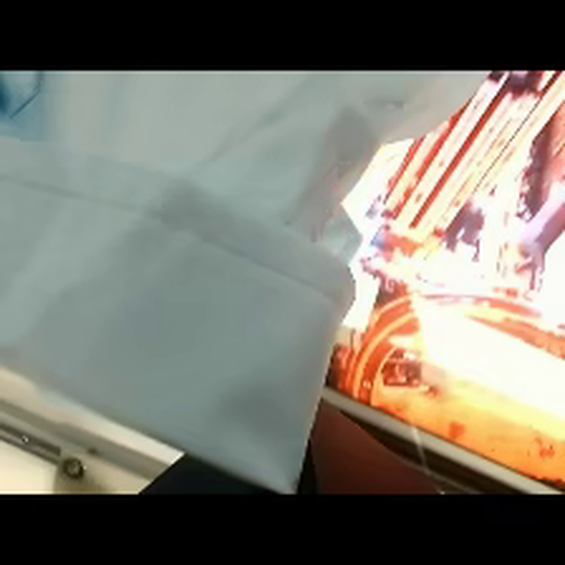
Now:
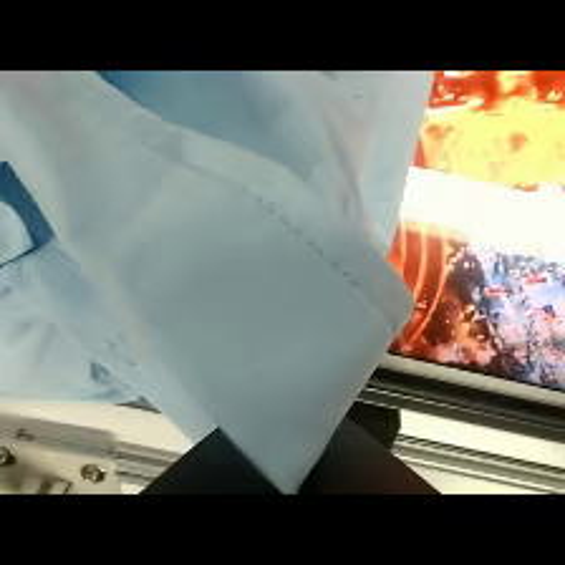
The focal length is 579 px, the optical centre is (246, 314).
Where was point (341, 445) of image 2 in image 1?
on the gripper
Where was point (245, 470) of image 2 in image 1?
on the gripper
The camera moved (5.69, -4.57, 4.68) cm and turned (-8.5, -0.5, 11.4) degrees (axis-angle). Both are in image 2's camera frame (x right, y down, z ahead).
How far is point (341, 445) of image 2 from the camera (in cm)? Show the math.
In image 1: it moves with the camera, so can't triangulate
Depth ≈ 12.3 cm
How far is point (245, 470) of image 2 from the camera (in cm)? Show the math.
In image 1: it moves with the camera, so can't triangulate
Depth ≈ 11.1 cm
